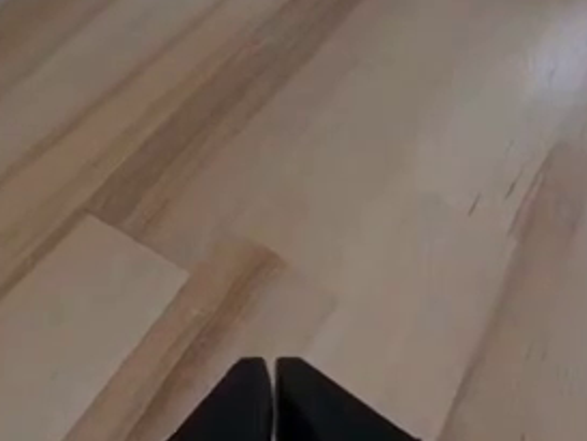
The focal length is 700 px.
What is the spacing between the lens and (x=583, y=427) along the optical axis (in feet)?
0.773

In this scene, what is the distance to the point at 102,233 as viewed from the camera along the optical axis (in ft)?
0.765

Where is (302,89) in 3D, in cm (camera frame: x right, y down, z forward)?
(0.3, -5.6, 30.8)

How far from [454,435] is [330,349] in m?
0.047

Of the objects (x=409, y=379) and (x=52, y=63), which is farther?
(x=52, y=63)

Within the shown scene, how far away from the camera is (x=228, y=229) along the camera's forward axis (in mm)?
249

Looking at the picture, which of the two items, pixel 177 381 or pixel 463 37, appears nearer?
pixel 177 381

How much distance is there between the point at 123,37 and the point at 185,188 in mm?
87

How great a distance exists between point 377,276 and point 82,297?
0.104m

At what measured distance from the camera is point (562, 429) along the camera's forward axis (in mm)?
233

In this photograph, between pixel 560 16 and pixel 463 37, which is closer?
pixel 463 37

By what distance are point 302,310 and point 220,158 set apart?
72 millimetres

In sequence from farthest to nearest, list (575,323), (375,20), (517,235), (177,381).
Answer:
(375,20)
(517,235)
(575,323)
(177,381)

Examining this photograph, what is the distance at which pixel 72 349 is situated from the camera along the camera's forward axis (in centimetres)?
20.3

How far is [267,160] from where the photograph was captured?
10.84 inches

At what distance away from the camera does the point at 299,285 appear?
0.794 ft

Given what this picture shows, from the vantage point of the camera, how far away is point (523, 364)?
0.806 ft

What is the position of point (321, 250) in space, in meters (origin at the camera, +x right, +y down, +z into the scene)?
(0.009, 0.011, 0.254)

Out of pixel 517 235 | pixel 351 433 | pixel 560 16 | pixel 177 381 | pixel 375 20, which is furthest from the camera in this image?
pixel 560 16

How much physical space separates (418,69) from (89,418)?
0.225 m

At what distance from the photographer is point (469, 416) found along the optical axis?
0.744 ft

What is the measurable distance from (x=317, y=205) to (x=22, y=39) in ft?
0.461

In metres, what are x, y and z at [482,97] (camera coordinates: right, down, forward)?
(0.086, -0.056, 0.337)
